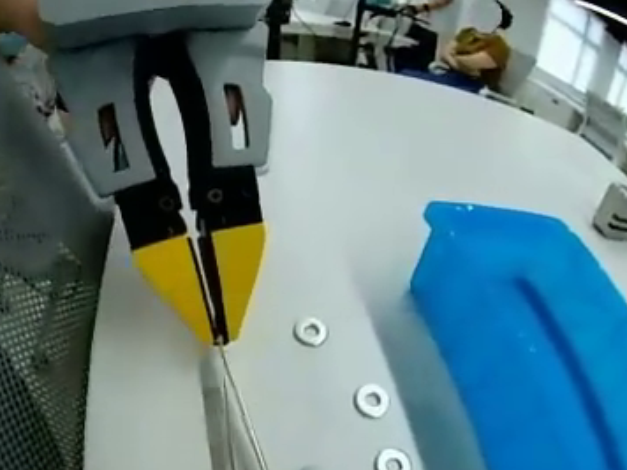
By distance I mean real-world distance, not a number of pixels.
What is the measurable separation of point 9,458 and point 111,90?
0.157 meters

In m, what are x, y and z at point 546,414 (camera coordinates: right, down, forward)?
(0.084, 0.054, 0.101)

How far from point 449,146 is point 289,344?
34.9 cm

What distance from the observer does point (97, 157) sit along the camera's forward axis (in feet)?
0.364

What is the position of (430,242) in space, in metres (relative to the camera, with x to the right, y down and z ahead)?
(0.058, 0.001, 0.181)

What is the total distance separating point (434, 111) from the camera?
0.543m

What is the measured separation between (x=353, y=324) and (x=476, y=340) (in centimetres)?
6.1

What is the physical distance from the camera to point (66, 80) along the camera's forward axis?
101 mm

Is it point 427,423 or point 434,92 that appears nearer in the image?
point 427,423

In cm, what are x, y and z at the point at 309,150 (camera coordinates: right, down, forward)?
(-0.2, -7.7, 33.2)

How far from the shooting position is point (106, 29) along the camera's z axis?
0.095m

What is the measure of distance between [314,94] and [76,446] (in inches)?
18.92

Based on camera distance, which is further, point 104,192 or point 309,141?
point 309,141

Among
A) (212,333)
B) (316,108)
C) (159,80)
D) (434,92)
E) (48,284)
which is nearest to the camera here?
(212,333)

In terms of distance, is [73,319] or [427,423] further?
[73,319]

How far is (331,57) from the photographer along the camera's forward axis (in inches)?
95.91

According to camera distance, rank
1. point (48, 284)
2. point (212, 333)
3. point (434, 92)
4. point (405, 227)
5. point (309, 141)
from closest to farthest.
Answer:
point (212, 333)
point (48, 284)
point (405, 227)
point (309, 141)
point (434, 92)

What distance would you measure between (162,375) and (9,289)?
0.295 feet

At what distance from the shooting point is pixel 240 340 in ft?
0.526

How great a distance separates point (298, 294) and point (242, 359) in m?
0.049

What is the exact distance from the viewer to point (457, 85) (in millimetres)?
1829

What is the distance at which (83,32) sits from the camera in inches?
3.65

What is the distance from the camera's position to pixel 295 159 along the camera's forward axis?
1.026 feet
